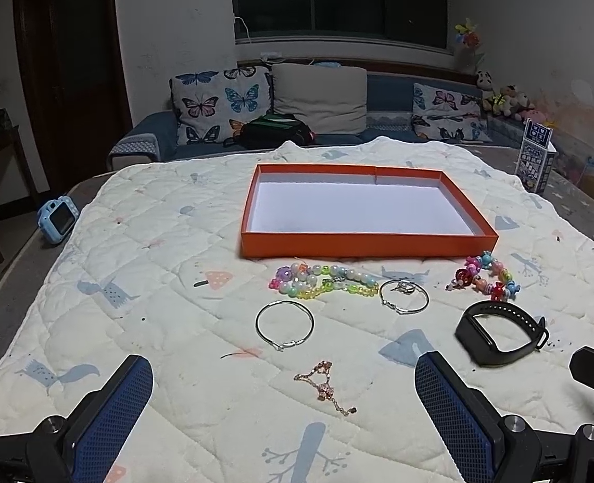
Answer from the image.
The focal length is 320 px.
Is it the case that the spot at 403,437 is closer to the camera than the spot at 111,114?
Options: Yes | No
Yes
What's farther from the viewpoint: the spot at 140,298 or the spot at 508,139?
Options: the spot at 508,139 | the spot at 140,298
the spot at 508,139
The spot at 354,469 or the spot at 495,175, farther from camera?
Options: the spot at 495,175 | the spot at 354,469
the spot at 495,175
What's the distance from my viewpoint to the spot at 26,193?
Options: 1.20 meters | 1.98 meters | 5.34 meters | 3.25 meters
1.98 meters
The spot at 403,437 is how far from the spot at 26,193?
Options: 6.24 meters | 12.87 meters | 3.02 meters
3.02 meters
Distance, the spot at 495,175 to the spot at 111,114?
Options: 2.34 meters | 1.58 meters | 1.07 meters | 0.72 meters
2.34 meters
